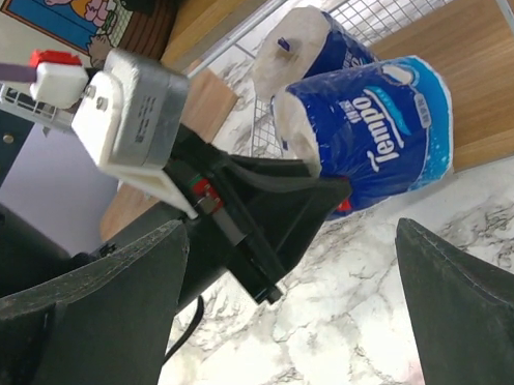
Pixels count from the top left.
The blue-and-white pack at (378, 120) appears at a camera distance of 27 centimeters.
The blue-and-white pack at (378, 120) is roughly 11 centimeters across.
